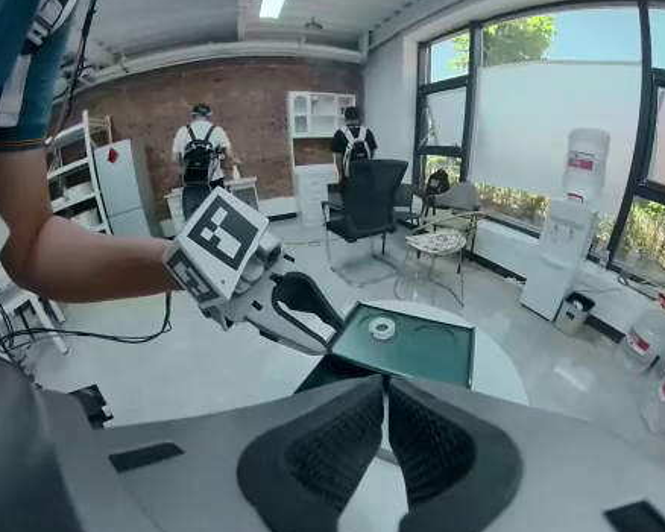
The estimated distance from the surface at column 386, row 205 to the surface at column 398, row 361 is 1.40 m.
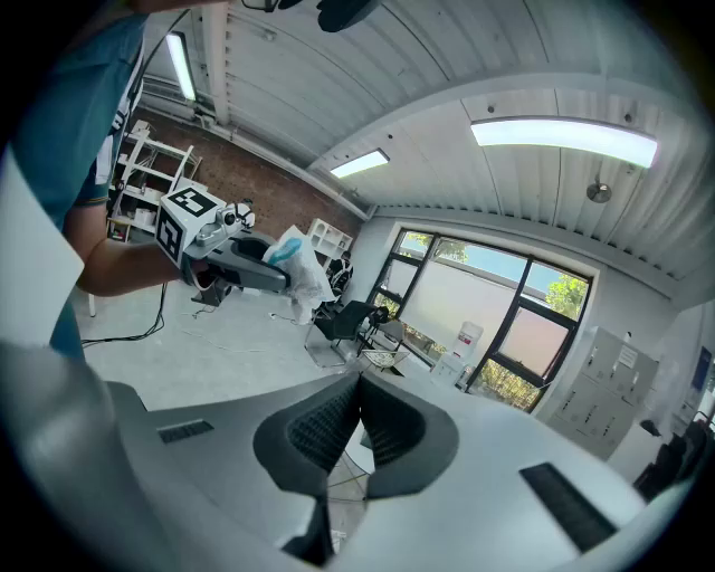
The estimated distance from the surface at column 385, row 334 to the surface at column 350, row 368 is 0.75 m.
